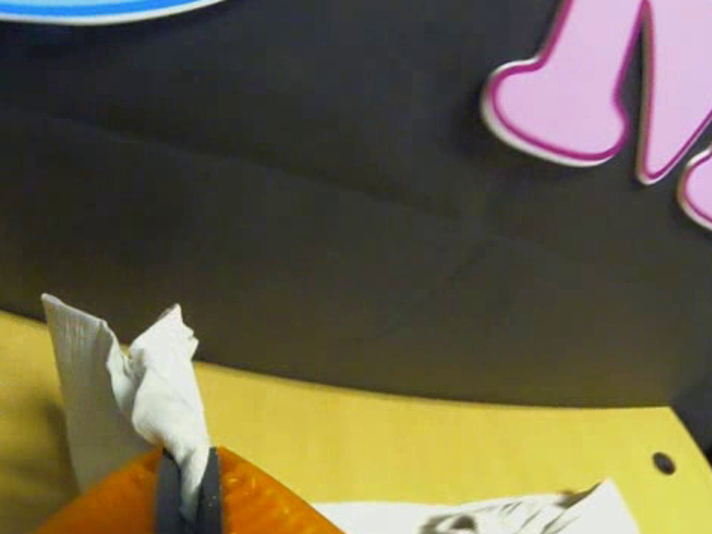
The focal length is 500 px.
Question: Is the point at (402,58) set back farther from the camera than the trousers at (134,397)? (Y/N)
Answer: Y

